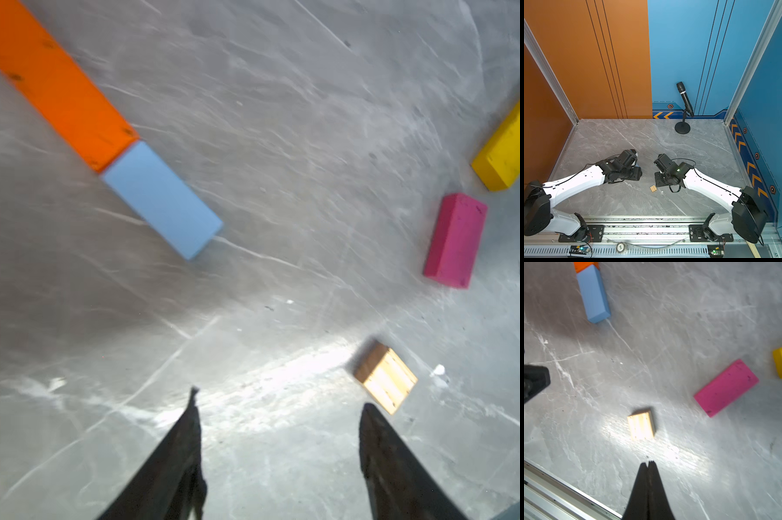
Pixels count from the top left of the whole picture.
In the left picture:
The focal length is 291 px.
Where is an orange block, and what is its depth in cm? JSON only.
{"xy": [45, 81], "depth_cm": 14.5}
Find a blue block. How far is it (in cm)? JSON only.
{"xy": [162, 201], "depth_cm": 15.8}
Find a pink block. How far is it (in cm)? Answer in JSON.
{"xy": [456, 241], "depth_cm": 20.8}
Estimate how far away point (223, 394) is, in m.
0.18
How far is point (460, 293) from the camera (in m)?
0.23
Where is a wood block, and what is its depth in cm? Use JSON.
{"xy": [385, 377], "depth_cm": 19.2}
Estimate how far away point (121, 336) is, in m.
0.17
